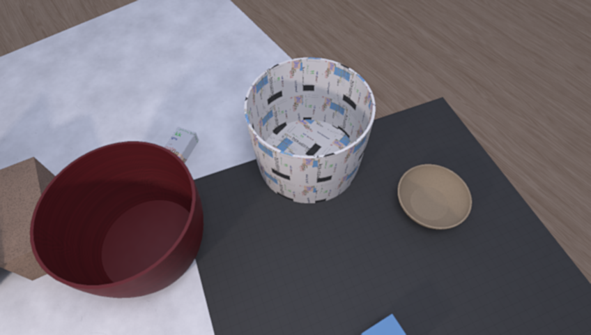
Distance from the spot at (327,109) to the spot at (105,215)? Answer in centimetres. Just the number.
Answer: 34
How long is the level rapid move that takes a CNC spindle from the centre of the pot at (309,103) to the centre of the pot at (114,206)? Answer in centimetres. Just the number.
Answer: 24
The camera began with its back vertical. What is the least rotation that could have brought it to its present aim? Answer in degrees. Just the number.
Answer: 59
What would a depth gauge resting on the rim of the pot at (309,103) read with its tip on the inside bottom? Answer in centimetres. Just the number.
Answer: 12
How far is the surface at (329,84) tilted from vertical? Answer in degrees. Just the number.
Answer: 2
